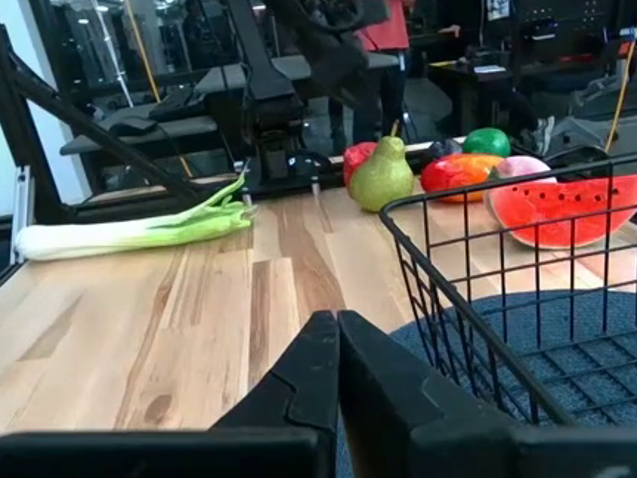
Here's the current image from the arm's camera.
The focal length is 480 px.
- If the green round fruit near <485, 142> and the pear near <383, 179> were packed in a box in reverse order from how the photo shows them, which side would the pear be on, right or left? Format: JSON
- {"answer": "right"}
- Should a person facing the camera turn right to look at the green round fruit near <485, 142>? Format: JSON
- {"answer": "no"}
